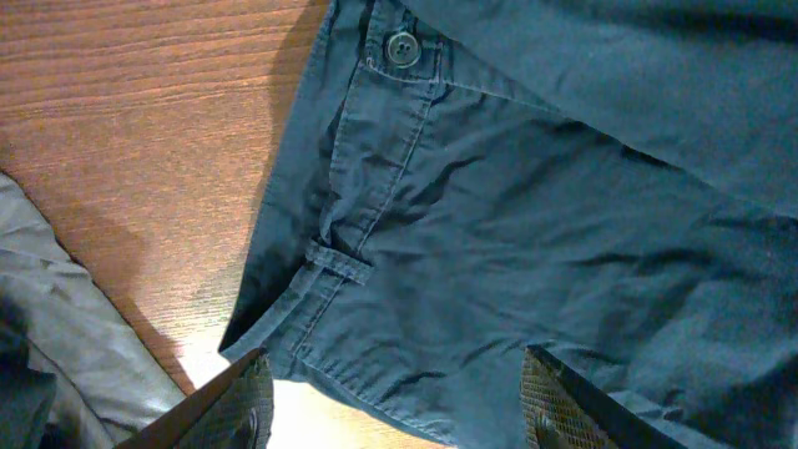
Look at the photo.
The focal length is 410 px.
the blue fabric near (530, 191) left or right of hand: Right.
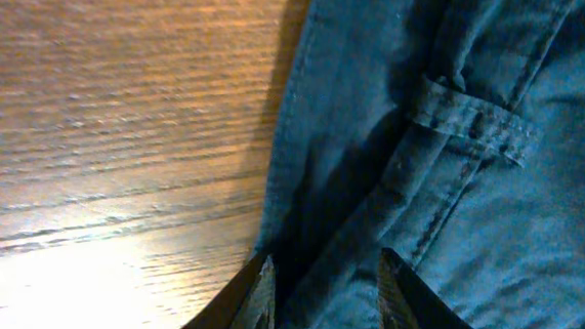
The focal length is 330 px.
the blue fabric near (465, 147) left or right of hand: Right.
